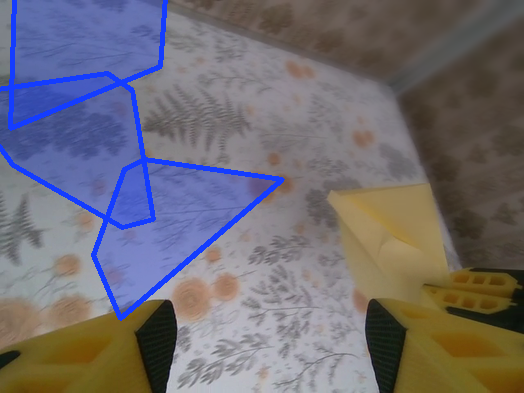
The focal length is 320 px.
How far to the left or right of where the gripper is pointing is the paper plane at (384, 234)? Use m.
Right: 0.096m
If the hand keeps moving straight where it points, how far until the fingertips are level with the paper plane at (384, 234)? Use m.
0.152m
